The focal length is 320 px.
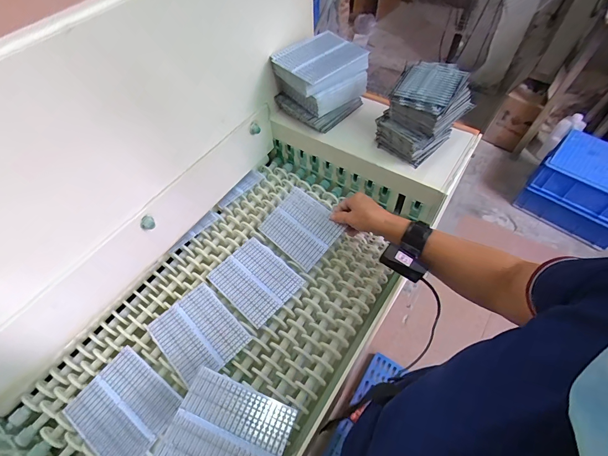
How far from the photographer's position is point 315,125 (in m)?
0.675

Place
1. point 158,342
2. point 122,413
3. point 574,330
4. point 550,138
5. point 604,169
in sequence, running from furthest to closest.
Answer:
point 550,138, point 604,169, point 158,342, point 122,413, point 574,330

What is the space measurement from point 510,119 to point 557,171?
1.896 ft

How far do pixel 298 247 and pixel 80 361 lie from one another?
1.379 feet

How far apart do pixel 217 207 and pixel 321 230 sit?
0.245m

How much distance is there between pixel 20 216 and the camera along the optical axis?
51.0 centimetres

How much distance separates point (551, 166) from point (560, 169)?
0.042 metres

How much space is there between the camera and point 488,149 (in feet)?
6.645

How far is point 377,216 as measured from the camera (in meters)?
0.547

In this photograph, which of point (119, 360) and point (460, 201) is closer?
point (119, 360)

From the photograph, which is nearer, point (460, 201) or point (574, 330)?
point (574, 330)

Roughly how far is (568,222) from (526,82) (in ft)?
2.845

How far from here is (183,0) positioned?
547 millimetres

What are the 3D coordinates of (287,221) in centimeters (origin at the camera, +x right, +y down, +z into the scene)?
(-3.4, -1.4, 66.0)

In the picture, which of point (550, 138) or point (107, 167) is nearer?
point (107, 167)

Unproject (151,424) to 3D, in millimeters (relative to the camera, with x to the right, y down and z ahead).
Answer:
(-222, 285, 472)

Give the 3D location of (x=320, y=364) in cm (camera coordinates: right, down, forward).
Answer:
(2.6, 22.0, 52.2)

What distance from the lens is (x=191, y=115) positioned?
2.136 feet

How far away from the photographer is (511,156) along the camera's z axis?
1996mm

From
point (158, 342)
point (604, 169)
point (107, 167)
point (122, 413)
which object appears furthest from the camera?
point (604, 169)

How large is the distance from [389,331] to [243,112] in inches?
44.36

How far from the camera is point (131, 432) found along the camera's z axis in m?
0.468

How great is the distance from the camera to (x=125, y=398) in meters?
0.494
